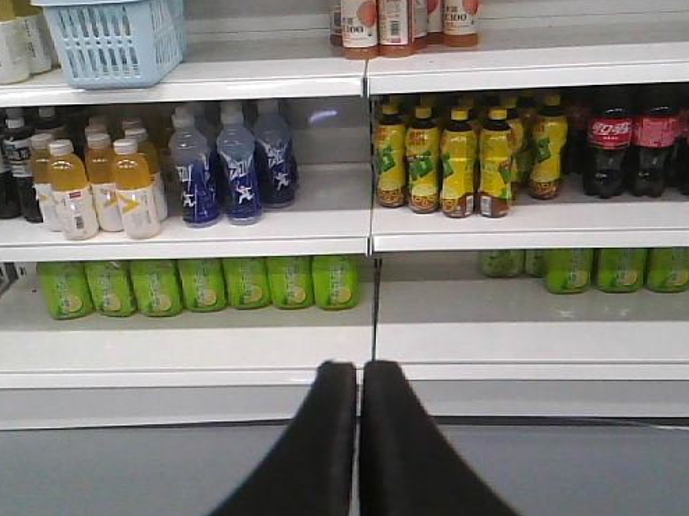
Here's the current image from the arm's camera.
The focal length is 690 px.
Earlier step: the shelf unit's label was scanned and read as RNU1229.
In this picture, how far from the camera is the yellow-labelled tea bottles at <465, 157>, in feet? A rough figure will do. 4 feet
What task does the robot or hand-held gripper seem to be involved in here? Picking or stocking shelf items
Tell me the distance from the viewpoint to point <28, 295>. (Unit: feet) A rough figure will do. 5 feet
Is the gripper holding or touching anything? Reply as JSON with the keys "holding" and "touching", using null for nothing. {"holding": null, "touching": null}
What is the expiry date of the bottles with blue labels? Can't tell from the photo
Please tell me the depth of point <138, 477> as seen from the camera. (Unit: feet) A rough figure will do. 4 feet
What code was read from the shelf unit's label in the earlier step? RNU1229
